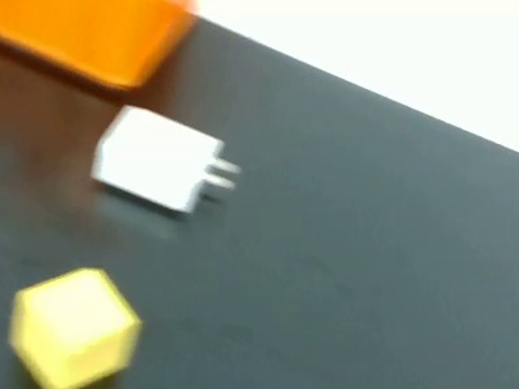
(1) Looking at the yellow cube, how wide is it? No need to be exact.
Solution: 6 cm
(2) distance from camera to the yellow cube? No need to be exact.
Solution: 34 cm
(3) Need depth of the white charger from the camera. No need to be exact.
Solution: 45 cm
